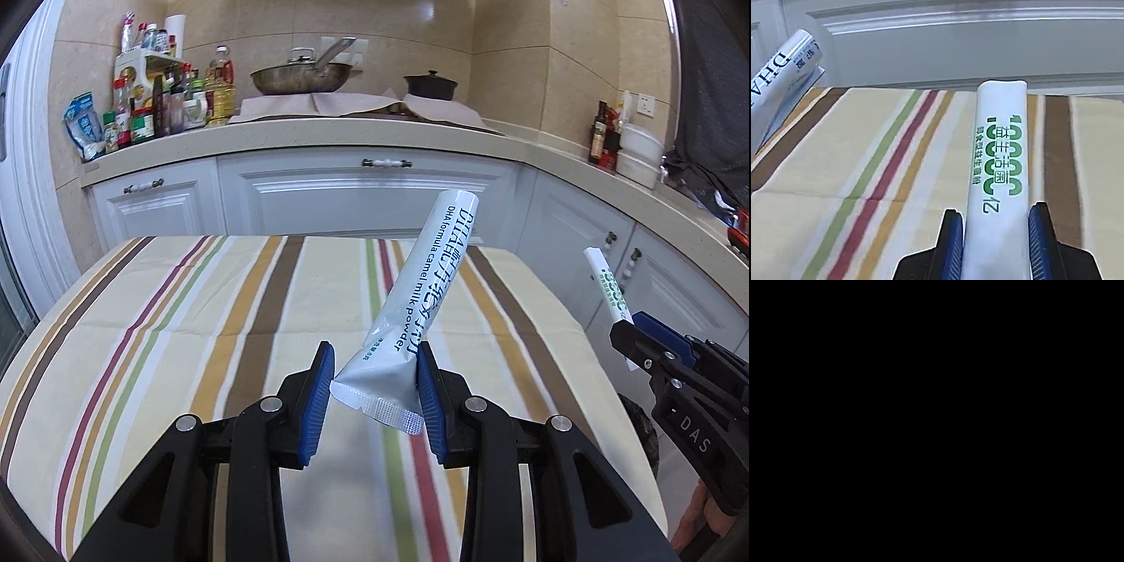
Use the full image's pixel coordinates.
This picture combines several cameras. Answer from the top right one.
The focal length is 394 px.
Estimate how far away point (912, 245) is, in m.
0.26
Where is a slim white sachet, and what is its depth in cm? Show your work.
Pixel: (999, 181)
Endpoints: (968, 198), (1029, 198)
Size in the image = 1029 - 968 = 61 px
True size: about 2.0 cm
Distance = focal length * true size / size in the image = 394 * 2.0 / 61 = 12.9 cm
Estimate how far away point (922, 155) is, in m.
0.36
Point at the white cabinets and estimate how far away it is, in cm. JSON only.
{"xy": [990, 40], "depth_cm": 70.9}
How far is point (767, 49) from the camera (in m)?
0.68
